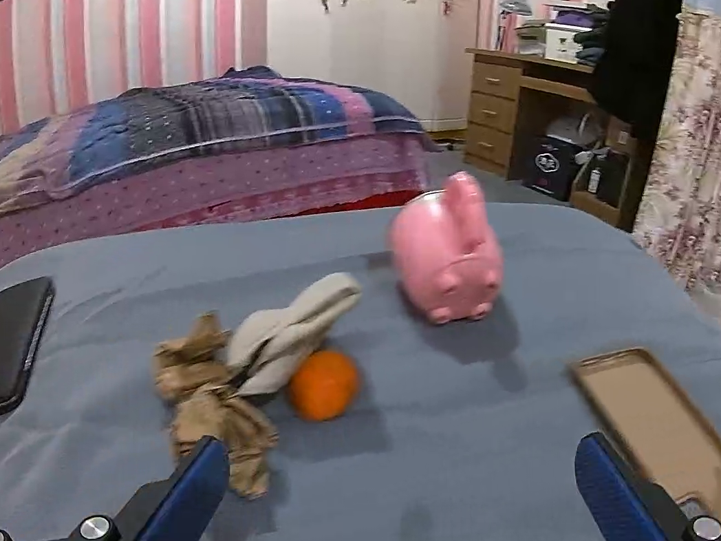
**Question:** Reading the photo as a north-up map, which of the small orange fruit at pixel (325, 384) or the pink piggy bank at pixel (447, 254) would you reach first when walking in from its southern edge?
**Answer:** the small orange fruit

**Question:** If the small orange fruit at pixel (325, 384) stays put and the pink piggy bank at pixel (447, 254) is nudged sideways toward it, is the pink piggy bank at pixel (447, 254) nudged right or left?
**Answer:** left

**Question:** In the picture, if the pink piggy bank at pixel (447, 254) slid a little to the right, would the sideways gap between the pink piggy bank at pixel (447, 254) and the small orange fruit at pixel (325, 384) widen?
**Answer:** yes

